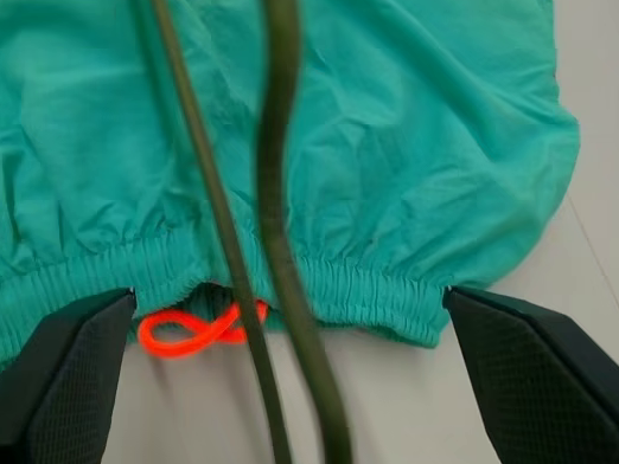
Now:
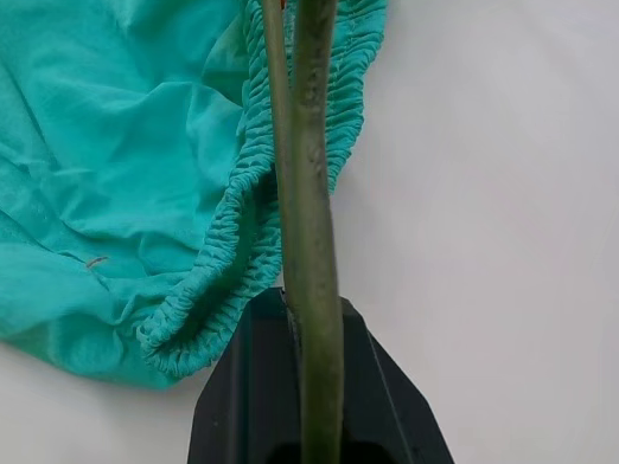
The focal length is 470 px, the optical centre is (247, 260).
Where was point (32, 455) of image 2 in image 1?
out of view
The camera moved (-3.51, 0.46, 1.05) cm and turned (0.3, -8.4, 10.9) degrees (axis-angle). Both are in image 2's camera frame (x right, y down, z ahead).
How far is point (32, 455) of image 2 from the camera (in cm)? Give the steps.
Same point in image 1: out of view, so can't triangulate
Depth: about 12.1 cm
